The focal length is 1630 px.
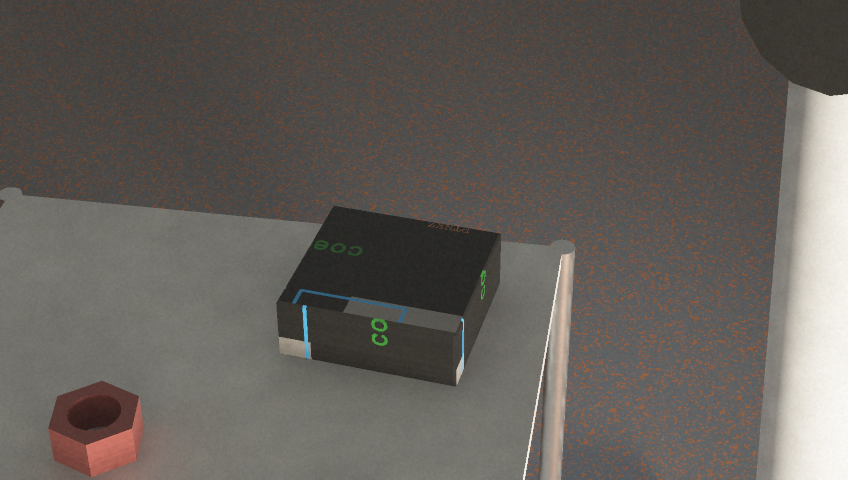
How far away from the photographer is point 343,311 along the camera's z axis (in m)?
0.659

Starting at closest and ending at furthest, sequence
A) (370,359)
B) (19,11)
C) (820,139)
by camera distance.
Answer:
1. (370,359)
2. (820,139)
3. (19,11)

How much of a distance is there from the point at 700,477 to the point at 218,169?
725 millimetres

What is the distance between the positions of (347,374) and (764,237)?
4.026 feet

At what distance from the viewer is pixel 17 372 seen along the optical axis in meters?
0.673

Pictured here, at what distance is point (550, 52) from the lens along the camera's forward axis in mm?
2165

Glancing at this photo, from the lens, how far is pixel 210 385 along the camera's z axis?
666mm

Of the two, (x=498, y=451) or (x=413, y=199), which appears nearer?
(x=498, y=451)

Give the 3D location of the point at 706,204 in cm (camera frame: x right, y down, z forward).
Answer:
(32.6, -4.1, 187.8)

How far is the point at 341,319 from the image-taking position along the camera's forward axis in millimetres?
660

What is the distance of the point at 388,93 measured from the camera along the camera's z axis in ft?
6.831

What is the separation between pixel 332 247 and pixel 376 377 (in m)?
0.062

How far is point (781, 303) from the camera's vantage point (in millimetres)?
807

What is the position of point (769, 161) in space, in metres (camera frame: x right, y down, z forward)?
(0.414, -0.094, 1.950)

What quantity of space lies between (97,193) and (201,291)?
1222mm

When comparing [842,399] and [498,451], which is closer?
[498,451]

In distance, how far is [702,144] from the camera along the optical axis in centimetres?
198.1

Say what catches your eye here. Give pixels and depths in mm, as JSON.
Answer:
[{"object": "box", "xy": [390, 295], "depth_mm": 668}]
